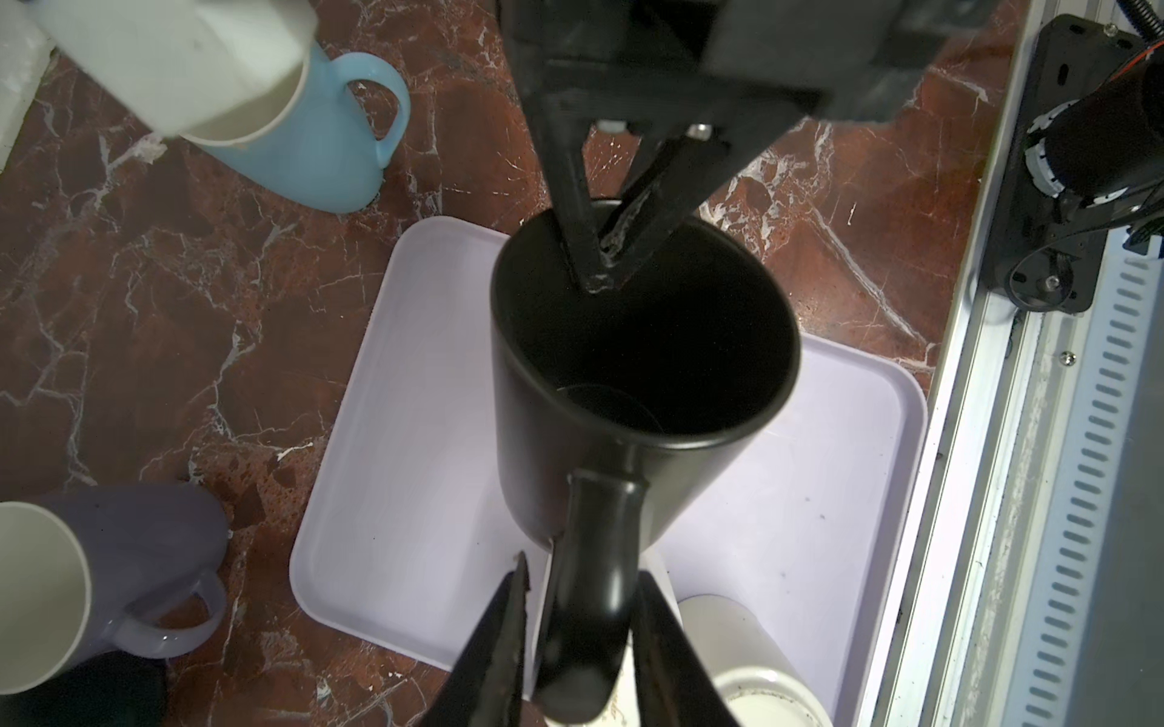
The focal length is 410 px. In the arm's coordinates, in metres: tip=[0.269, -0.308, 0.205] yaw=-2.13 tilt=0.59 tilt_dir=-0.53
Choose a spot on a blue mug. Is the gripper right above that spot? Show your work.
Blue mug: at (296, 140)
Spot straight below the gripper: (580, 592)
Error right in the image ≈ -0.150 m
Error up in the image ≈ 0.174 m
Image right, in the arm's axes = (cos(yaw), sin(yaw)) = (cos(-2.13), sin(-2.13)) = (-0.531, -0.848)
Image up, in the arm's axes = (-sin(yaw), cos(yaw)) = (0.848, -0.531)
Move = error right × image right + error up × image up = -0.150 × (-0.531, -0.848) + 0.174 × (0.848, -0.531) = (0.227, 0.035) m
Goal = tip + move = (0.269, -0.308) + (0.227, 0.035) = (0.496, -0.273) m
Length of the move = √(0.227² + 0.035²) = 0.230 m
Lined up (within 0.02 m)? 0.230 ≥ 0.02, so no
